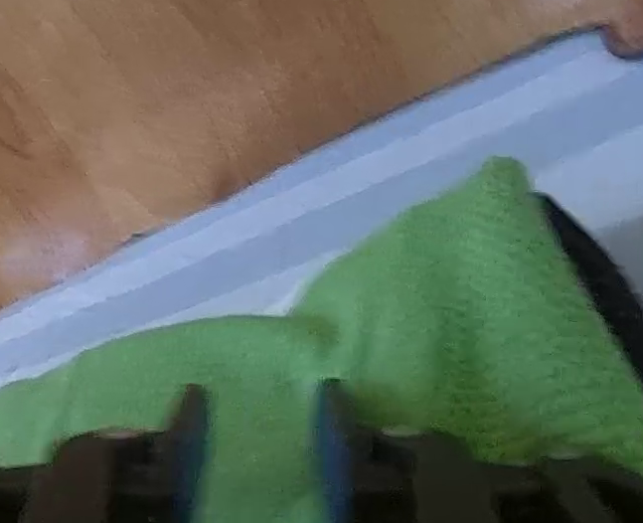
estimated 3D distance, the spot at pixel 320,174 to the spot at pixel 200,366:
26.7 cm
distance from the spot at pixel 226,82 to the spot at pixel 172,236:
11.2 cm
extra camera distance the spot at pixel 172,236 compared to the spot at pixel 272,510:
37.3 cm
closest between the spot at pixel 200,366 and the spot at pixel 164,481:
the spot at pixel 164,481
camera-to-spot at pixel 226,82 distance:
47.6 cm
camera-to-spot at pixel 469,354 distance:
12.6 cm
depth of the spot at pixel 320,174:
42.5 cm
